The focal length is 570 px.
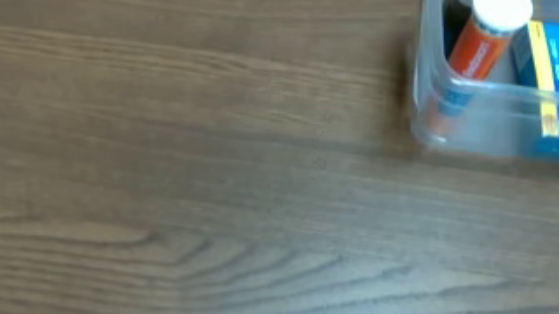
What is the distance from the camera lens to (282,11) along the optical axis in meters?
0.50

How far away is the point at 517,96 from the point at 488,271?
12.7 cm

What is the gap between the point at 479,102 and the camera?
1.195 feet

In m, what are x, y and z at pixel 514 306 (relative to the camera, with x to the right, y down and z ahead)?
(0.162, 0.103, 0.391)

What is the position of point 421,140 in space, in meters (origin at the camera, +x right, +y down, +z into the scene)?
(0.108, -0.013, 0.434)

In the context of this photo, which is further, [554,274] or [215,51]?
[215,51]

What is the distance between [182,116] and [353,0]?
18.9 centimetres

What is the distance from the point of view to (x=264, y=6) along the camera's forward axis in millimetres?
498

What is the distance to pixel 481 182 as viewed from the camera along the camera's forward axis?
1.421 feet

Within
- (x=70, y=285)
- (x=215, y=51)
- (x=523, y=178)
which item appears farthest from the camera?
(x=215, y=51)

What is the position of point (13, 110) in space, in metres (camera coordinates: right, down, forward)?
(-0.206, -0.036, 0.435)

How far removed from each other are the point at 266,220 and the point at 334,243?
0.167 ft

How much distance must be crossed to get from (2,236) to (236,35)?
240 millimetres

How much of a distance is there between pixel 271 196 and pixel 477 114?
154 mm

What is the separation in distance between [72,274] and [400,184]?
243 millimetres

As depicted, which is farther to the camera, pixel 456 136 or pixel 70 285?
pixel 456 136

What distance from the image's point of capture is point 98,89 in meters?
0.45

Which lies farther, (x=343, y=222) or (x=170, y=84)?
(x=170, y=84)

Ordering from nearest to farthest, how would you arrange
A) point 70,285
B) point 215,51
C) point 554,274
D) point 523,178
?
point 70,285 < point 554,274 < point 523,178 < point 215,51

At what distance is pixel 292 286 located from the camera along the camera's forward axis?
38.7 cm

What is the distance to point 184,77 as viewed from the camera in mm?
459

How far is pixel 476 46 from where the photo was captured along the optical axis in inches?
13.64

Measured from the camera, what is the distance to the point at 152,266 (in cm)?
38.7
